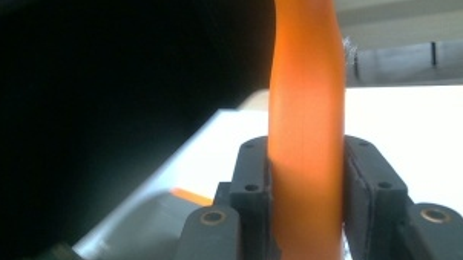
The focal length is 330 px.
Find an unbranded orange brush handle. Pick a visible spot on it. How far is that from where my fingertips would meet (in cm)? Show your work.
Where the fingertips would meet: pixel (300, 162), depth: about 11.2 cm
Unbranded orange brush handle: pixel (307, 78), depth: about 8.6 cm
Ahead = object depth - fingertip depth = 8.6 - 11.2 = -2.6 cm
Right of the fingertips: about 0.0 cm
Down from the fingertips: about -2.3 cm
Straight-line distance = sqrt(ahead^2 + right^2 + down^2) = sqrt((-2.6)^2 + 0.0^2 + (-2.3)^2) = 3.5 cm
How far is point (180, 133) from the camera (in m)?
1.20
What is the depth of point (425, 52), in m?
1.78
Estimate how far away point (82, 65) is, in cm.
94.7
